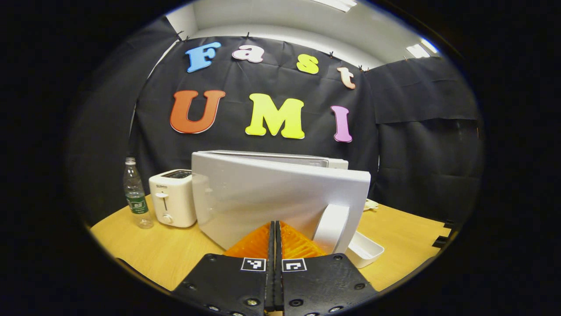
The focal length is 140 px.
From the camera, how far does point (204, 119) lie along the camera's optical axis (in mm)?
631

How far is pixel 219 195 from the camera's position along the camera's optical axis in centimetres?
20.4

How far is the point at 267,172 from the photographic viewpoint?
0.159 m

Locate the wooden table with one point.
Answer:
[175,254]

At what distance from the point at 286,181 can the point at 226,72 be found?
86.9 centimetres

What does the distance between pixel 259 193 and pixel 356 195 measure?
0.360 feet

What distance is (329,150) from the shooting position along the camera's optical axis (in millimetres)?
838

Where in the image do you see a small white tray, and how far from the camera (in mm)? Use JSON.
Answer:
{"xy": [366, 250], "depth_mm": 203}

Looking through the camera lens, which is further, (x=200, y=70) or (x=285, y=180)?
(x=200, y=70)

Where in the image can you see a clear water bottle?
(135, 195)

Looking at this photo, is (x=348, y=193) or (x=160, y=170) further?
(x=160, y=170)

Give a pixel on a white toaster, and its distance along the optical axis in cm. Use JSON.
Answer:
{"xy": [172, 198], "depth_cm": 26.0}

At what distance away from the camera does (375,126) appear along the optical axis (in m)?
0.922

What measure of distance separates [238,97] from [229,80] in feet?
0.500

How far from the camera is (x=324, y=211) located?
0.120 m

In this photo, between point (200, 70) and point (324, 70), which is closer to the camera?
point (200, 70)

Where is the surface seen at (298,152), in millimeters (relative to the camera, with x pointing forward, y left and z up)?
(806, -118, 48)

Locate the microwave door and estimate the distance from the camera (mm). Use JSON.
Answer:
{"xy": [271, 197], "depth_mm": 156}

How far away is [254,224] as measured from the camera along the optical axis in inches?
6.74

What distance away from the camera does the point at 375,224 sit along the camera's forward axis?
347 mm

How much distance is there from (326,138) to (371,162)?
0.459m

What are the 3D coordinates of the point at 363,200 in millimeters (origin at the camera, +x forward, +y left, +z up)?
(115, -84, -46)
